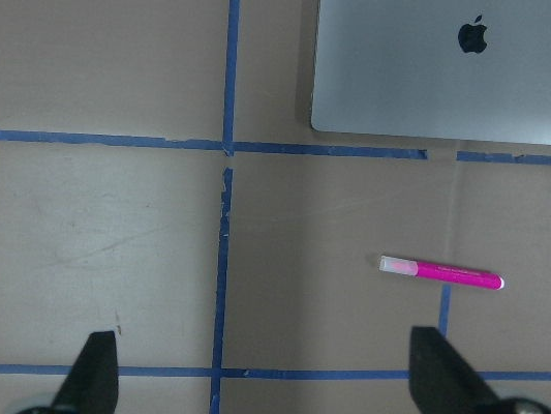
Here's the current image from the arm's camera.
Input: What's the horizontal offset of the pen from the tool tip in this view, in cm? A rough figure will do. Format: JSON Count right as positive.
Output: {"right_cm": 22}
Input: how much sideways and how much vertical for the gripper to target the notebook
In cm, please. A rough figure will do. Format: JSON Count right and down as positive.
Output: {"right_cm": 20, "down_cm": -16}
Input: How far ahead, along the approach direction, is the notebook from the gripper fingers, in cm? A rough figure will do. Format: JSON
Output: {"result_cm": 33}
